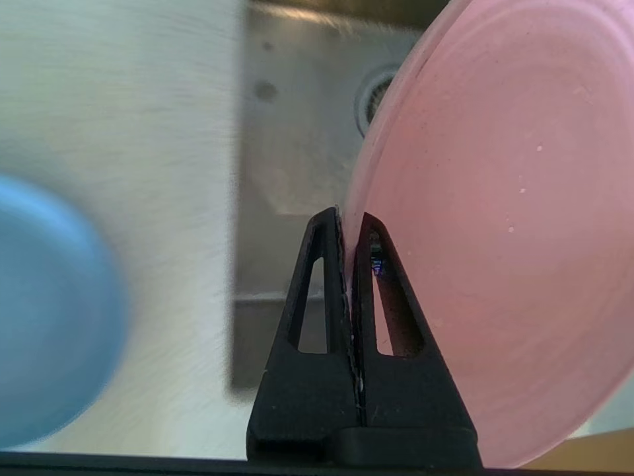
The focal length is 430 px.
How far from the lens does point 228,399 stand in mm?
394

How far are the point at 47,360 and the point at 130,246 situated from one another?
105mm

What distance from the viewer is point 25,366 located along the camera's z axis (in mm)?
308

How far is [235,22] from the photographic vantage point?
322mm

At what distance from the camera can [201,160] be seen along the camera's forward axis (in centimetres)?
33.0

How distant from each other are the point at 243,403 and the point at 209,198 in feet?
0.650

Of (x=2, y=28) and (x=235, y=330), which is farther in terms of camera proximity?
(x=235, y=330)

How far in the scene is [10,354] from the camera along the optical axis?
0.303 meters

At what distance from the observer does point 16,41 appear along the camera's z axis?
0.275 meters

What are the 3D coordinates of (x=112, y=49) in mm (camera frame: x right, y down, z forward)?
(-144, -132, 295)

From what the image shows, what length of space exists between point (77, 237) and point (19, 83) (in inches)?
4.30

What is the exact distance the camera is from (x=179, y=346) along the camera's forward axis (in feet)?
1.212

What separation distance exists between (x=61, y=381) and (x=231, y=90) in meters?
0.258

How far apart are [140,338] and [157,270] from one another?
6.2cm

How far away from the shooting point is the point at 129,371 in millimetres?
356

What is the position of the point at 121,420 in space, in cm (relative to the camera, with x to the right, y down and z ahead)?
(-16.9, 15.8, 36.0)

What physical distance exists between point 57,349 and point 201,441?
0.157m

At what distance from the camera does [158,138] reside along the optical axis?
316 mm

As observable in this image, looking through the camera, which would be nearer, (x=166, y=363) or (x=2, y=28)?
(x=2, y=28)

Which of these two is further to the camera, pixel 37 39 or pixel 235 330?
pixel 235 330

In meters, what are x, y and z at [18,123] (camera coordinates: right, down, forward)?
(-0.203, -0.078, 0.282)
